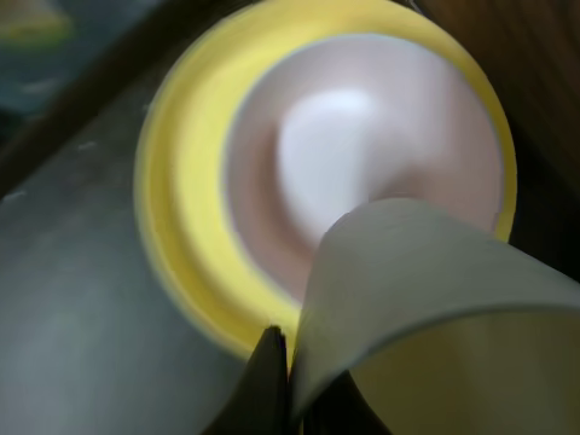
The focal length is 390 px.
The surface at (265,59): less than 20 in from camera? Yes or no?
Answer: Yes
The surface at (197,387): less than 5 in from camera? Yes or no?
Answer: No
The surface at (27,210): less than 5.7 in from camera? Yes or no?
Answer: No
